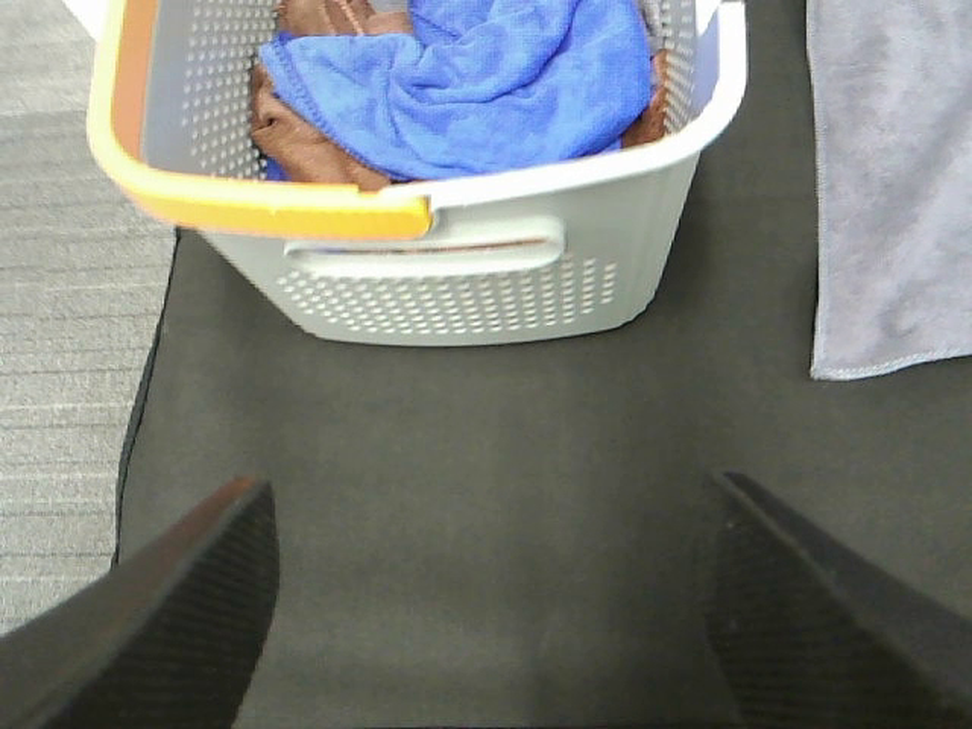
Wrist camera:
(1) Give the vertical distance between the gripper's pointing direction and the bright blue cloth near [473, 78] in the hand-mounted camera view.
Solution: Up 55 mm.
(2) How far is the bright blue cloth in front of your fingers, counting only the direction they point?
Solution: About 360 mm.
